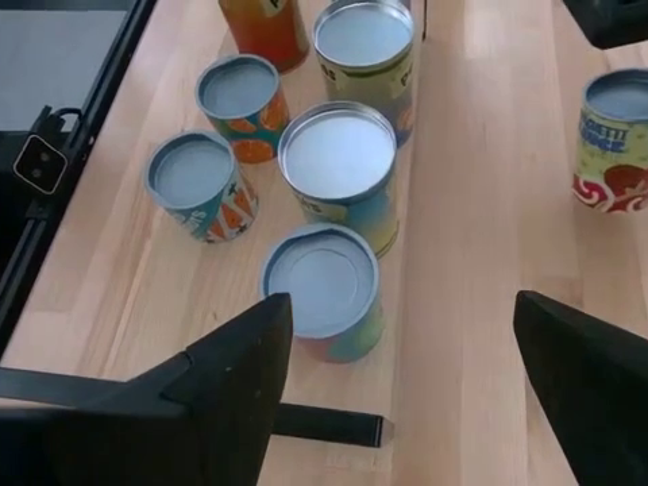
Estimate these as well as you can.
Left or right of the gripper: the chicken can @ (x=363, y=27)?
left
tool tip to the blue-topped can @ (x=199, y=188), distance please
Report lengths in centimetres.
23.7 cm
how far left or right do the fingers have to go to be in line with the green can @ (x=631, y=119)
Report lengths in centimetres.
right by 15.8 cm
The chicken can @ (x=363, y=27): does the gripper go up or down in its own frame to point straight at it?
up
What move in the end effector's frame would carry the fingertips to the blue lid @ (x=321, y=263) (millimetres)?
left by 37 mm, down by 40 mm and forward by 125 mm
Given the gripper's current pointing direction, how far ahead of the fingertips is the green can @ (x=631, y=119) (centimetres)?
19.4 cm
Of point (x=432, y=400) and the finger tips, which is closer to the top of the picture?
the finger tips
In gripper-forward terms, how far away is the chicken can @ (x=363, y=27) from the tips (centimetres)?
22.7 cm
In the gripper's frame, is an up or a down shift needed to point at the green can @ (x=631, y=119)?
up
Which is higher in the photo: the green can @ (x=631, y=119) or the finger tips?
the green can @ (x=631, y=119)
